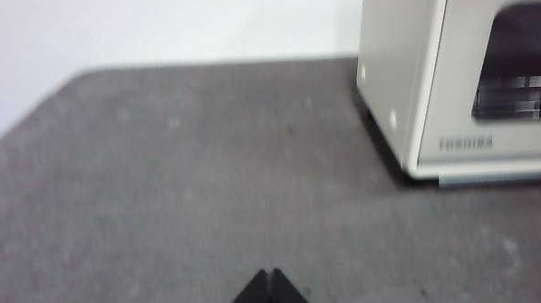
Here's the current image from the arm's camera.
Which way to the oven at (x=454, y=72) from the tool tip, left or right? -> right
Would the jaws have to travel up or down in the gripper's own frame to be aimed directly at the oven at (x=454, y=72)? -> Up.
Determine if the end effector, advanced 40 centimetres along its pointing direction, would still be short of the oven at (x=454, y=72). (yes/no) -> No.
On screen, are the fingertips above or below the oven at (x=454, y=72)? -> Below.
